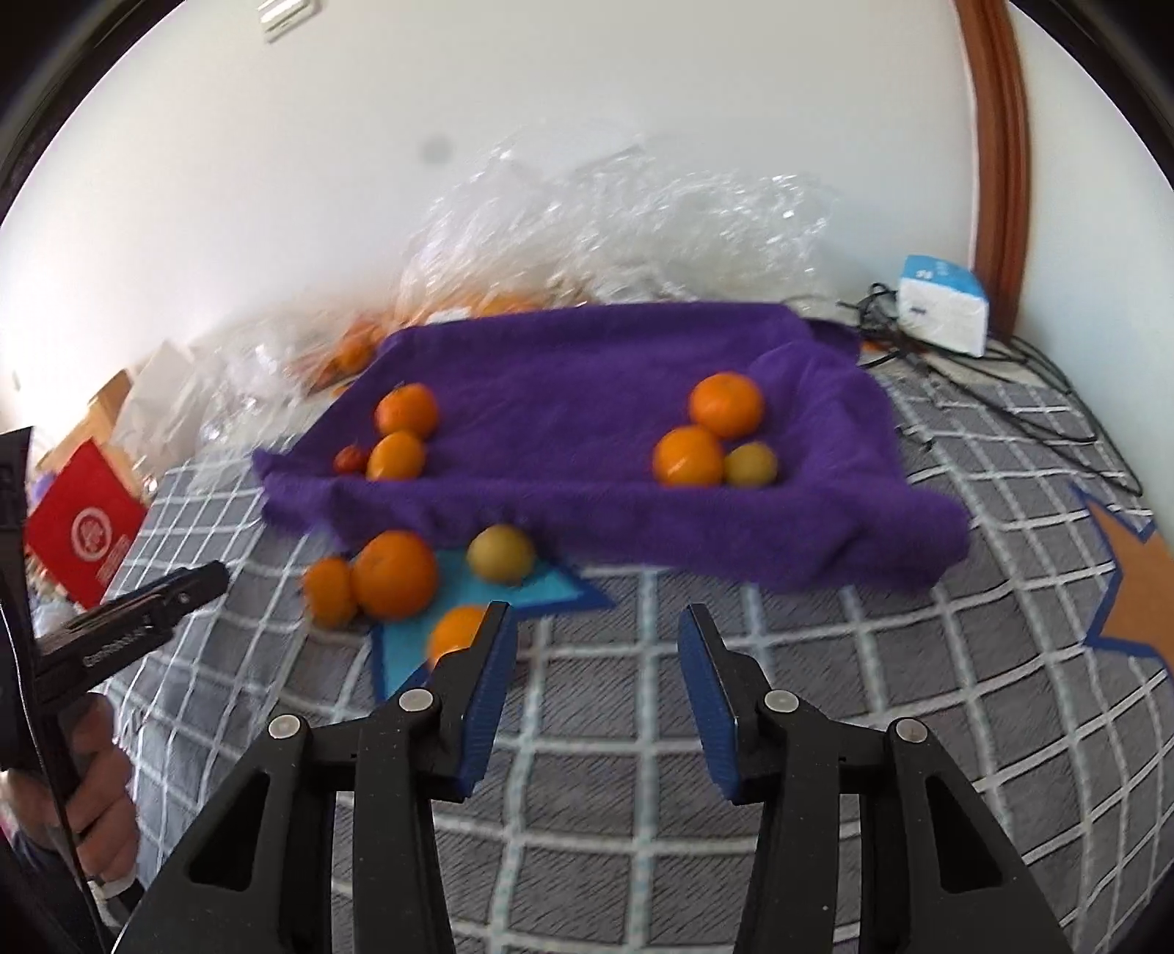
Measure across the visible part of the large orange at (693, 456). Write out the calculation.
Physical size ≈ 3.2 cm
Edges: (654, 456), (723, 456)
Size in the image = 723 − 654 = 69 px
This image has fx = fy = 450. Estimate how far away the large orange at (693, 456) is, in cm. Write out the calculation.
Distance from the camera = focal length × physical size ÷ size in the image = 450 × 3.2 ÷ 69 = 20.9 cm
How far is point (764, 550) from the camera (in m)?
0.167
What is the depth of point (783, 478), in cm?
20.4
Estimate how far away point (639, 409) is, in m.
0.271
